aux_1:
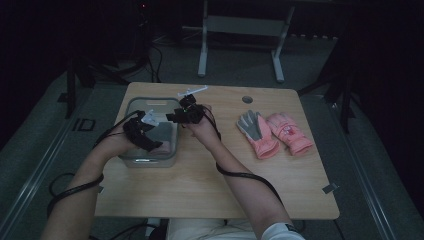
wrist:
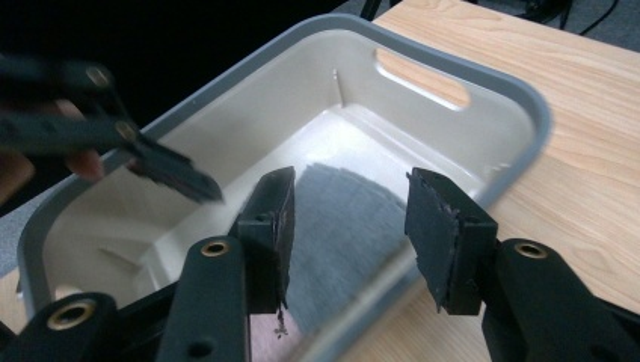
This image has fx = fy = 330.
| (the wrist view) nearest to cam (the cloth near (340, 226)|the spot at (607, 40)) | The cloth near (340, 226) |
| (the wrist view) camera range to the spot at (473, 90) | 0.194 m |
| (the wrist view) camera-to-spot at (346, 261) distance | 0.210 m |
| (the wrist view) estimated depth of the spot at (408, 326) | 0.199 m |
